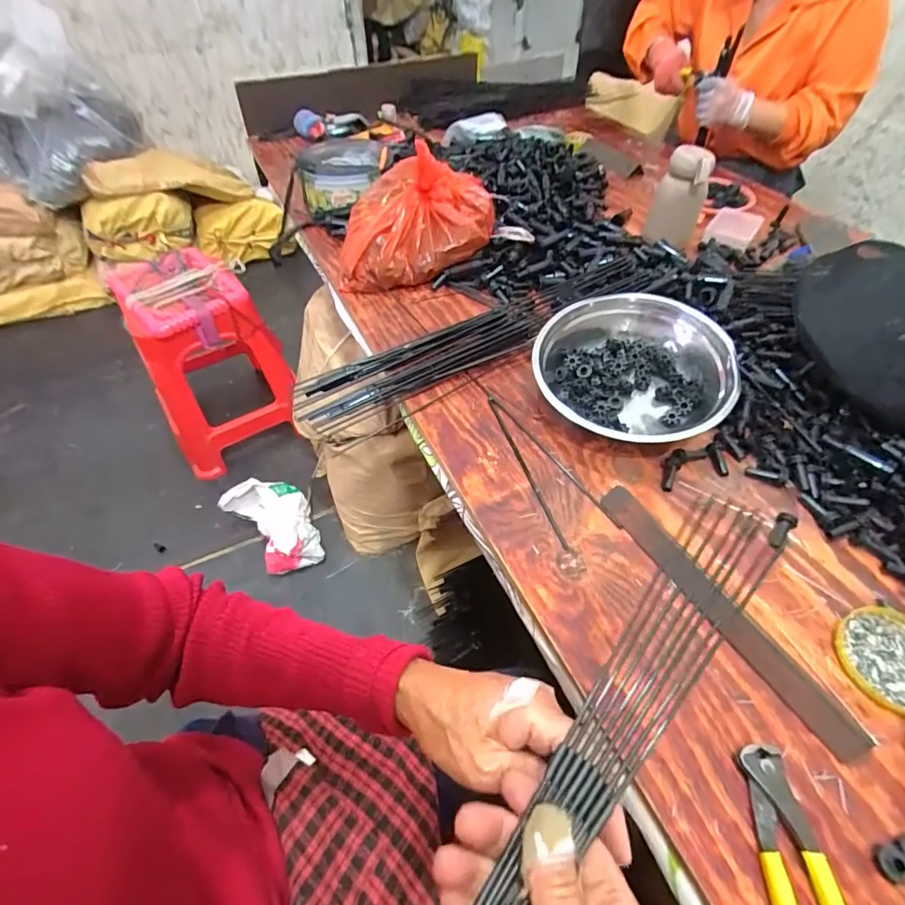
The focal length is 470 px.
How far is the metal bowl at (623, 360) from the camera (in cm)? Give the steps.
Edge pixels: (531, 367), (738, 367)
Physical size ~ 24.6 cm
Size in pixels = 738 - 531 = 207 px
Distance from the camera = focal length * physical size / size in pixels = 470 * 24.6 / 207 = 55.9 cm
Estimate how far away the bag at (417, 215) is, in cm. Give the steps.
Edge pixels: (465, 172), (348, 291)
Physical size ~ 26.3 cm
Size in pixels = sqrt((465 - 348)**2 + (291 - 172)**2) = 167 px
Distance from the camera = focal length * physical size / size in pixels = 470 * 26.3 / 167 = 74.0 cm
